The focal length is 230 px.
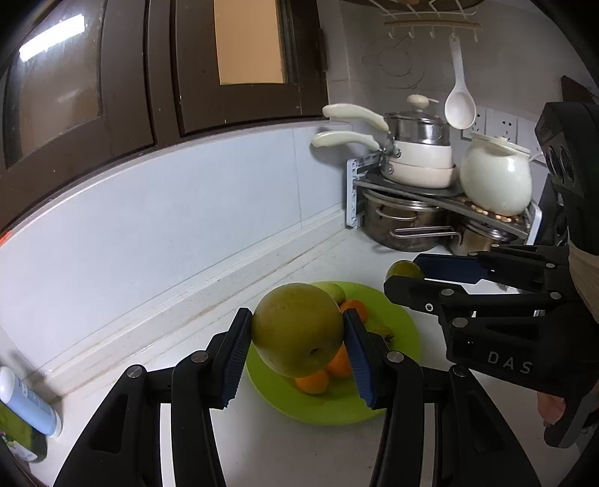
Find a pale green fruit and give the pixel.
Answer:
(331, 290)

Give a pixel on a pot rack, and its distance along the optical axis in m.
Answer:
[359,191], 0.497 m

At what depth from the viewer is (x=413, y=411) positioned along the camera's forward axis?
0.156 ft

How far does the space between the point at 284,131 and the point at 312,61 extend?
0.248 metres

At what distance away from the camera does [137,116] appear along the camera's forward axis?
0.766 ft

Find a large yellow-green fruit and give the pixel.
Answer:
(297, 333)

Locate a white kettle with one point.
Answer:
(495, 180)

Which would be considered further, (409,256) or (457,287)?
(409,256)

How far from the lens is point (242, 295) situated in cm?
38.3

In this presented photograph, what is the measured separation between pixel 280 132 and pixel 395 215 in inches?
10.22

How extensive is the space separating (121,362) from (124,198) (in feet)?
0.818

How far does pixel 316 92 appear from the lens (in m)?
0.441

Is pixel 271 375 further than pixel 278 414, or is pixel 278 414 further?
pixel 271 375

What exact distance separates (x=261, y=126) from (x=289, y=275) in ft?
0.931

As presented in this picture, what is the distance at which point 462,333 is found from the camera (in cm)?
6.4

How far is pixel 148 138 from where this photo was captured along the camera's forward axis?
26.2 cm

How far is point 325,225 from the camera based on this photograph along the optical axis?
497 millimetres

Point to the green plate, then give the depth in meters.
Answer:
(406, 330), 0.269 meters

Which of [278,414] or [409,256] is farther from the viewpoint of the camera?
[409,256]

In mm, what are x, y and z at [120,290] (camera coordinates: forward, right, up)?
(251, -248, -52)

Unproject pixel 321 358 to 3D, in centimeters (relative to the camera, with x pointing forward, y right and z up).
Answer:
(10.2, 1.2, -5.0)

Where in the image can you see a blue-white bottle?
(27,406)

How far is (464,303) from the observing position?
0.266ft
